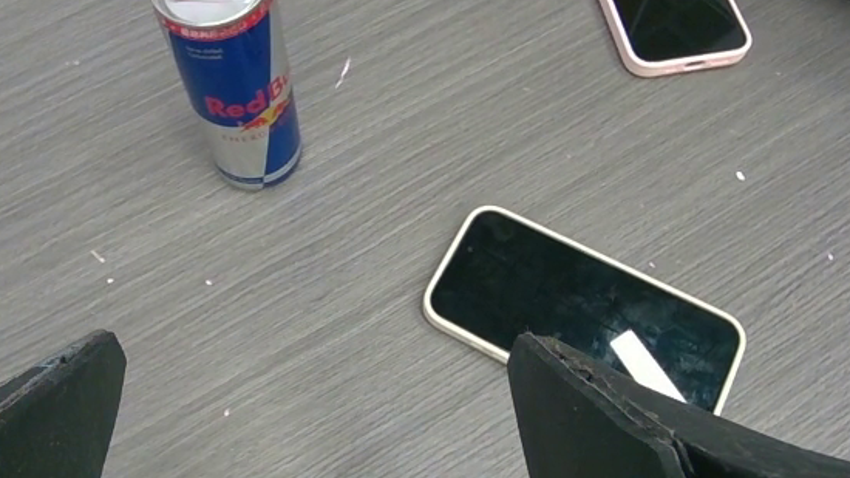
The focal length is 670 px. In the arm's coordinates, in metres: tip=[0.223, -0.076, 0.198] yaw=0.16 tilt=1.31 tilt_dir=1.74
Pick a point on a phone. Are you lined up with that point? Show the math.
Phone: pixel (518, 283)
Where the gripper would land, going straight down: (352, 468)
Error right in the image ≈ 0.088 m
Error up in the image ≈ 0.090 m
Image right, in the arm's axes = (cos(yaw), sin(yaw)) = (cos(0.16), sin(0.16)) = (0.987, 0.159)
Image up, in the arm's axes = (-sin(yaw), cos(yaw)) = (-0.159, 0.987)
Move = error right · image right + error up · image up = 0.088 · (0.987, 0.159) + 0.090 · (-0.159, 0.987) = (0.073, 0.103) m
Target = tip + move = (0.223, -0.076) + (0.073, 0.103) = (0.296, 0.027) m
Distance to move = √(0.073² + 0.103²) = 0.126 m
Lined up (within 0.02 m)? 0.126 ≥ 0.02, so no
